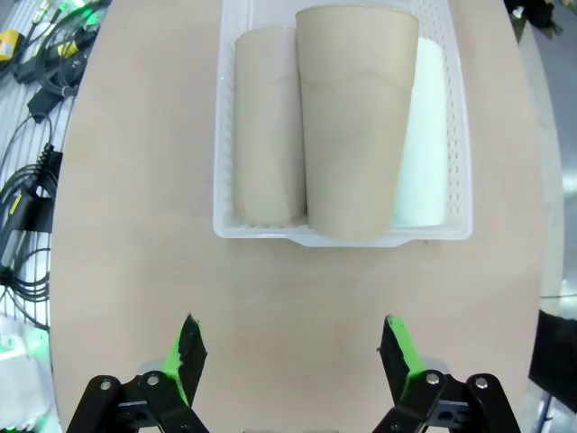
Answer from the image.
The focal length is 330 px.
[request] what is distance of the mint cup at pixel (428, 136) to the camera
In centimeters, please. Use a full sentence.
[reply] Looking through the camera, the mint cup at pixel (428, 136) is about 23.8 cm away.
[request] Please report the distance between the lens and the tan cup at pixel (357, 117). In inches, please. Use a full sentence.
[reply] Looking through the camera, the tan cup at pixel (357, 117) is about 7.4 in away.
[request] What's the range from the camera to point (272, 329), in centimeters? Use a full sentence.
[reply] The z-distance from the camera to point (272, 329) is 30.7 cm.
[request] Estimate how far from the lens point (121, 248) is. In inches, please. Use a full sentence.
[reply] Measured from the camera, point (121, 248) is 12.2 in away.
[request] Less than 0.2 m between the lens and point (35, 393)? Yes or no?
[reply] No
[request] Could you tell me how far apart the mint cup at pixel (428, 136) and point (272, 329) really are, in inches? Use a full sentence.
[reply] Going straight from the mint cup at pixel (428, 136) to point (272, 329) covers 8.8 in.
